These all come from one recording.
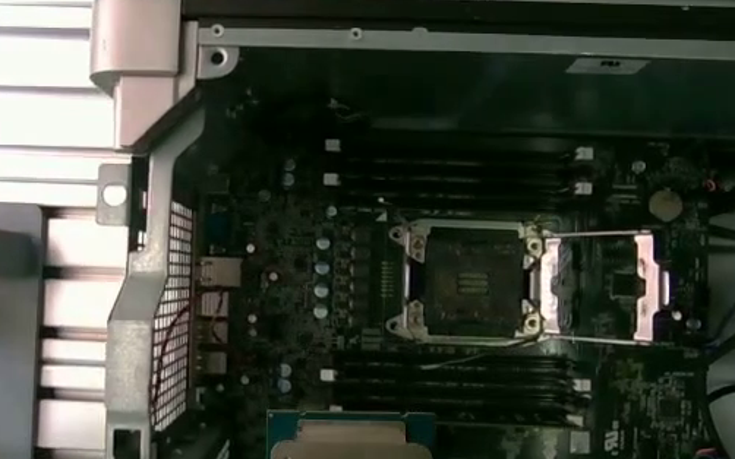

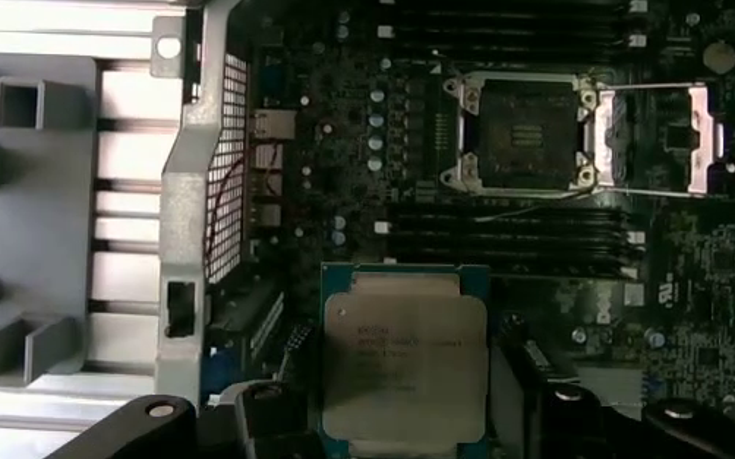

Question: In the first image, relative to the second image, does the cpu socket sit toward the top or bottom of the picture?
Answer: Bottom.

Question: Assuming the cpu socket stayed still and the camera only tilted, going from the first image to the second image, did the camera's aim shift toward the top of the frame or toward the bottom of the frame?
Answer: Toward the bottom of the frame.

